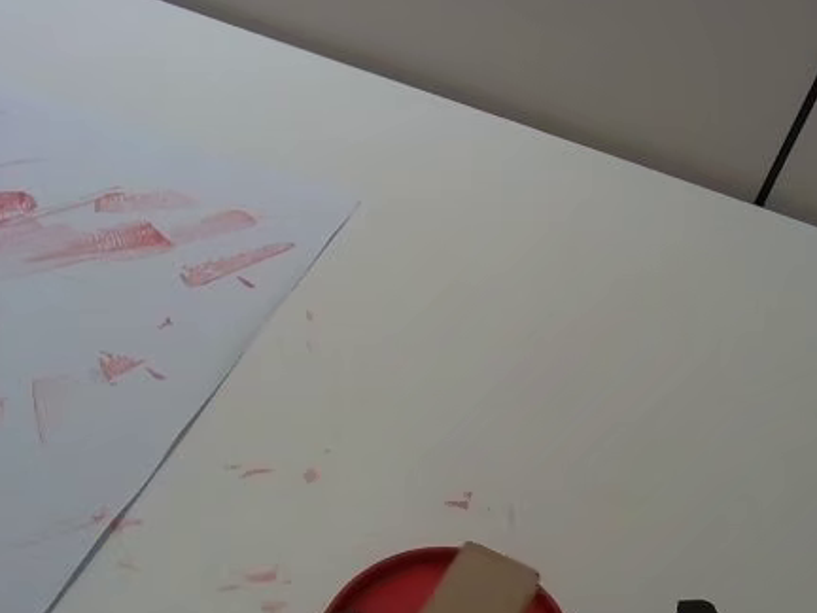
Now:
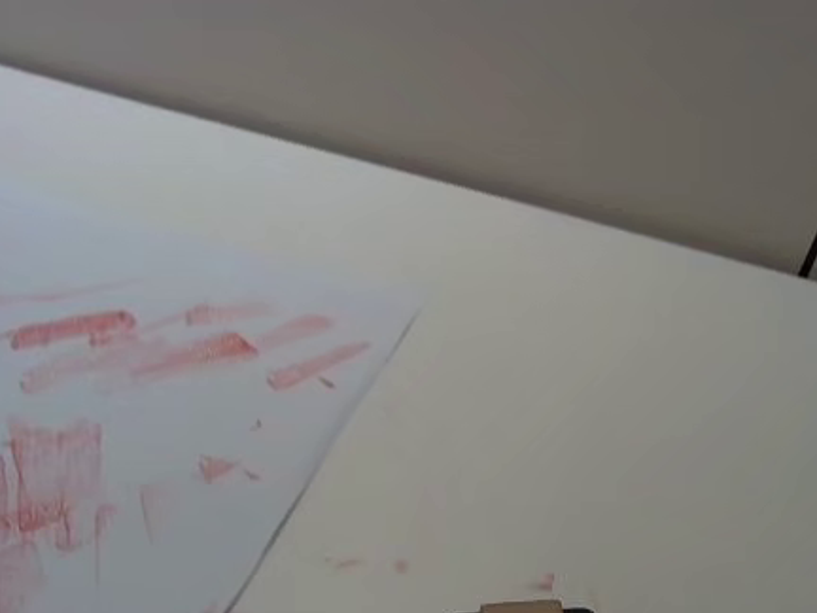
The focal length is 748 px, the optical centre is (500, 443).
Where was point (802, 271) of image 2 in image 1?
[758, 199]
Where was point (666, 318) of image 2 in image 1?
[613, 238]
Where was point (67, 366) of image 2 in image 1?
out of view
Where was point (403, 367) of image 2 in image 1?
[331, 272]
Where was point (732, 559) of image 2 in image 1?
[658, 486]
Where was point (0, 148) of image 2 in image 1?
out of view
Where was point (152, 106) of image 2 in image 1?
out of view
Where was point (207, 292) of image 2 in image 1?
[120, 177]
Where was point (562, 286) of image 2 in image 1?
[507, 198]
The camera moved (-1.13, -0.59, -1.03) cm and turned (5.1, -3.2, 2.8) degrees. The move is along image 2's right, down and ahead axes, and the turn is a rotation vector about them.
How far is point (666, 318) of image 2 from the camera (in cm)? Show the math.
In image 1: (613, 238)
Lens distortion: small
With the camera's turn undone = (613, 238) rotated by (-5.1, 3.2, -2.8) degrees = (645, 300)
Parallax in x = 645 − 666 = -21 px
Pixels from centre = 645 − 500 = 145 px
Depth = (focal length × move right − pixels from centre × move ahead) / parallax = (748 × (-1.13) − 145 × (-1.03)) / (-21) = (-845.24 − (-149.35)) / (-21) = -695.89 / (-21) = 33.1 cm
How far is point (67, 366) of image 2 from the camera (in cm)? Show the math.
In image 1: out of view, so can't triangulate
Estimated depth ≈ 27.1 cm
